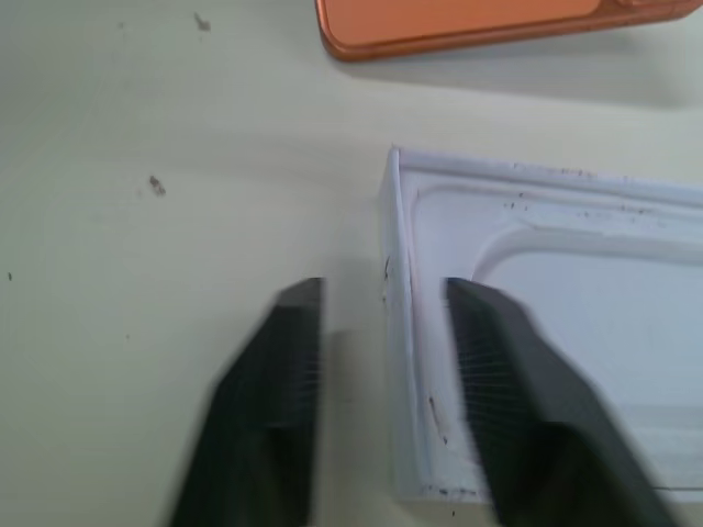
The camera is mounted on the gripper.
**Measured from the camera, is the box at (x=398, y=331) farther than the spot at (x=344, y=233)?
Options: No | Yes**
No

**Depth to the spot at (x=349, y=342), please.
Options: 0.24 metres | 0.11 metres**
0.11 metres

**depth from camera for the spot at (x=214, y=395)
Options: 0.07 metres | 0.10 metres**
0.07 metres

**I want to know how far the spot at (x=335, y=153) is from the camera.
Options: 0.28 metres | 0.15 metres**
0.15 metres

